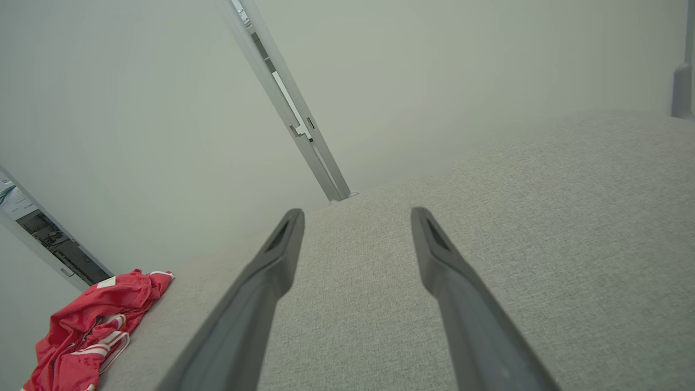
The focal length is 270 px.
(1) Can you tell how far point [345, 148] is from the camera?
A) 130.9 centimeters
B) 77.9 centimeters
C) 219.9 centimeters
D) 46.4 centimeters
Solution: B
(2) If you stretched a string from point [182, 237] straight to point [185, 316], how long would it be?
A) 65.6 centimeters
B) 121.7 centimeters
Solution: A
(3) Work out how far point [190, 290] is from the camera's viewpoint.
A) 71.0 centimeters
B) 106.5 centimeters
C) 47.4 centimeters
Solution: C
(4) Need depth of point [558, 18] from the camera.
A) 60.0 centimeters
B) 121.9 centimeters
Solution: A
(5) Find the distance between point [556, 113] and point [459, 216].
A) 19.1 centimeters
B) 60.5 centimeters
C) 34.0 centimeters
D) 10.7 centimeters
Solution: B
